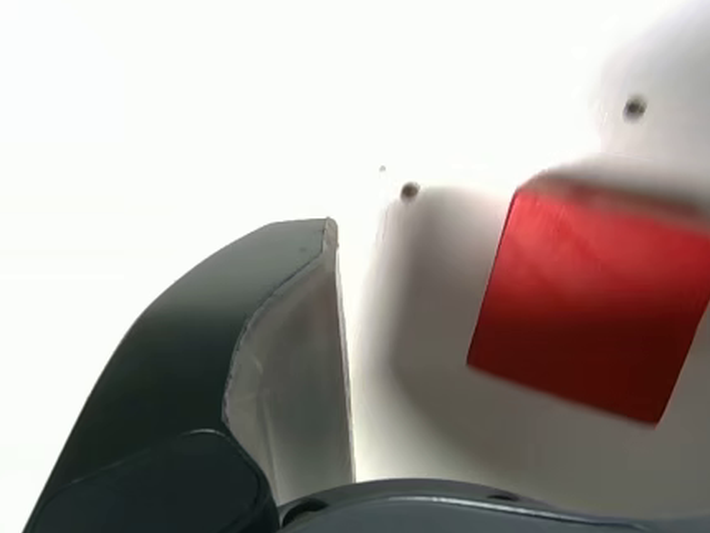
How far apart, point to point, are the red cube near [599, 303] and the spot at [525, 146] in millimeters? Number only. 53
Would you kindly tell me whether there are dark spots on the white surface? Yes, there are dark spots on the white surface.
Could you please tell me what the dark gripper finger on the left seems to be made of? Hard plastic, it seems
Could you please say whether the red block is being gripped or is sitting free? The red block is sitting free, not gripped.
